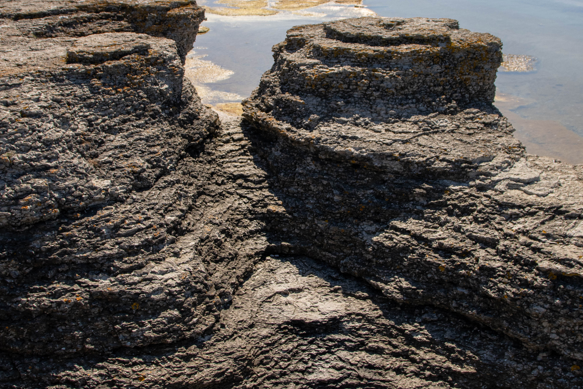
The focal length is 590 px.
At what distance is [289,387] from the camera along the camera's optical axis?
649 cm

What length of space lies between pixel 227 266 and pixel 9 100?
2889 millimetres

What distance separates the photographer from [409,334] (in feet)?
21.2

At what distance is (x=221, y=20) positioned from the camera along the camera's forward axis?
33.0 meters

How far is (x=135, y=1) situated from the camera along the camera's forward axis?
8.47m

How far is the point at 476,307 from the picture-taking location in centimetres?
621

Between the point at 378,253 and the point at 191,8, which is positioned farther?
the point at 191,8

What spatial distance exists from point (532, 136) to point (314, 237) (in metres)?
15.8

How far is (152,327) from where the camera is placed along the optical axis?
19.7ft

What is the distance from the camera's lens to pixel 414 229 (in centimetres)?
652

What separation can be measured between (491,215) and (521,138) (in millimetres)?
15193

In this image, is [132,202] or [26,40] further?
[26,40]

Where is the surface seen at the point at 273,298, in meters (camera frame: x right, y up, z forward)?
(-0.19, -1.17, 6.84)

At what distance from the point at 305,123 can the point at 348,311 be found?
7.65ft

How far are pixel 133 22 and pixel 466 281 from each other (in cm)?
572

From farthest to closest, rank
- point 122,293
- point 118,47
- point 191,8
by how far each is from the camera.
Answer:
point 191,8 → point 118,47 → point 122,293

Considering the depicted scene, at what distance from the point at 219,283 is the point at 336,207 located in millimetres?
1601

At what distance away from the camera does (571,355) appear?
5.79 m

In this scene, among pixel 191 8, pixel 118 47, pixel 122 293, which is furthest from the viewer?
pixel 191 8

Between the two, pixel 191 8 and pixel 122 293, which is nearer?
pixel 122 293

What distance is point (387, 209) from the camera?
676 cm

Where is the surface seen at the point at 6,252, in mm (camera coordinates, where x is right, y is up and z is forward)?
(-2702, -538, 5803)

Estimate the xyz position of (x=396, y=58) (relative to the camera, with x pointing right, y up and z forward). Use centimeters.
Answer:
(133, 171, 729)
